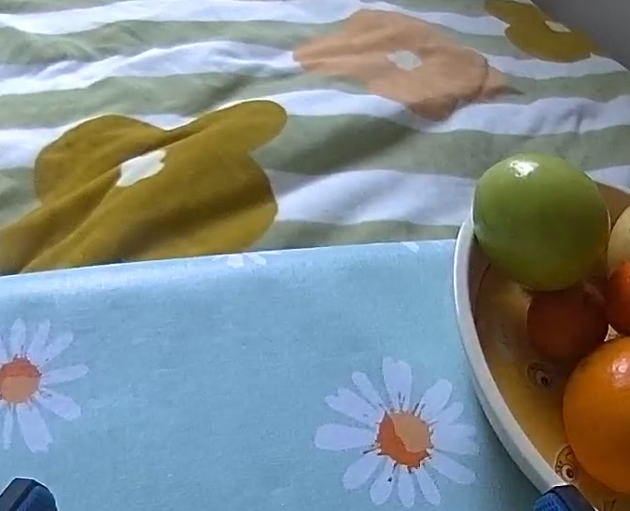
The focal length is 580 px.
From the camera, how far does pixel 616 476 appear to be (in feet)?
0.574

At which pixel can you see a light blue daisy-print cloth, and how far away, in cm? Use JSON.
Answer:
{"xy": [208, 407], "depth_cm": 19.9}

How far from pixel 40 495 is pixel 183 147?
0.459 m

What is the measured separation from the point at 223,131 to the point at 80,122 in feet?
0.529

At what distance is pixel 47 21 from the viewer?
2.236 ft

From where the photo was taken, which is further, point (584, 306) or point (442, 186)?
point (442, 186)

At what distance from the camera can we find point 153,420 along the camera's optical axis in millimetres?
191

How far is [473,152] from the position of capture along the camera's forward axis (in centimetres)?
65.1

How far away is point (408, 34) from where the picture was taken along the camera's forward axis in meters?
0.796

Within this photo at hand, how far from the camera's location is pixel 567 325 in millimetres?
217

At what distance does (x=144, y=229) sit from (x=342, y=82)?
329 millimetres

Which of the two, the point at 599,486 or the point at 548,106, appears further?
the point at 548,106

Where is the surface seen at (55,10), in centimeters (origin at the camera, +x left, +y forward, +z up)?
(35.8, 70.2, 35.6)

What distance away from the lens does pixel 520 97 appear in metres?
0.751

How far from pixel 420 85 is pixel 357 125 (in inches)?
6.22

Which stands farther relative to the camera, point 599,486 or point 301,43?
point 301,43

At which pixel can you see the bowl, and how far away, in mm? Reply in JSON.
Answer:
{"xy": [497, 397], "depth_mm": 181}

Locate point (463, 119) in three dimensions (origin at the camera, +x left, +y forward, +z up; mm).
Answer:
(-183, 686, 171)

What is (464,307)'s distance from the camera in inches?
7.98
